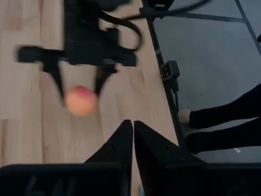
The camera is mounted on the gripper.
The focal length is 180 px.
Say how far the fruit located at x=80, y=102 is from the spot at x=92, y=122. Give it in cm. about 16.5 cm
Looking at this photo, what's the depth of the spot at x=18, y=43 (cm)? about 44.0 cm
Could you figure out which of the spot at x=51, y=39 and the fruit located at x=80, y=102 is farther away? the spot at x=51, y=39
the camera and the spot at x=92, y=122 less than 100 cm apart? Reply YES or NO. YES
